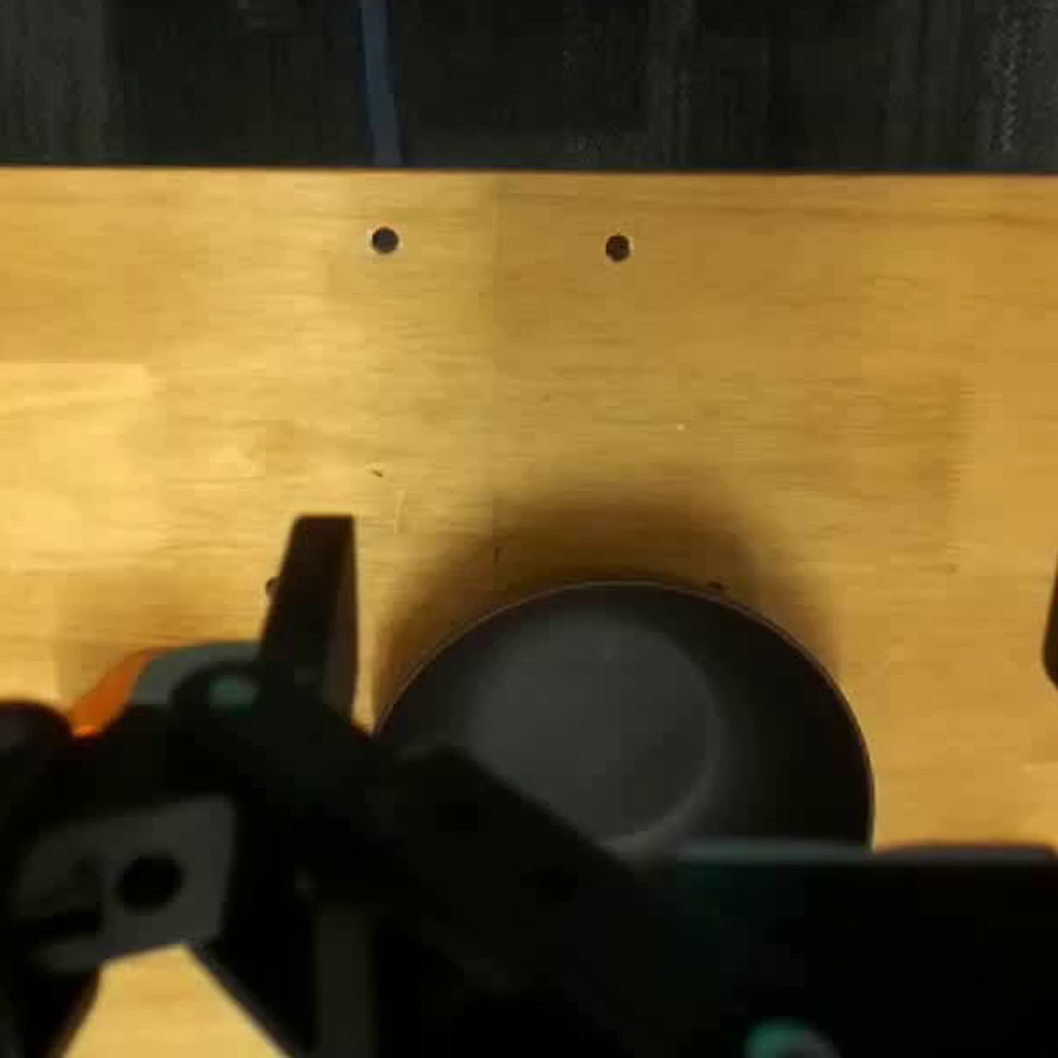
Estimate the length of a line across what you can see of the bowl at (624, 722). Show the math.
Real span ≈ 16.0 cm
Edges: (385, 716), (853, 716)
Apparent span = 853 - 385 = 468 px
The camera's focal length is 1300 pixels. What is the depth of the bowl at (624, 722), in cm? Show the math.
Distance from the camera = focal length × real span / apparent span = 1300 × 16.0 / 468 = 44.4 cm
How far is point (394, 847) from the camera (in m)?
0.087
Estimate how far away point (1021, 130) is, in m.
1.167
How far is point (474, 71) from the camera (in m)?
1.160
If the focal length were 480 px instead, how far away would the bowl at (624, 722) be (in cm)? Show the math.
Distance from the camera = focal length × real span / apparent span = 480 × 16.0 / 468 = 16.4 cm
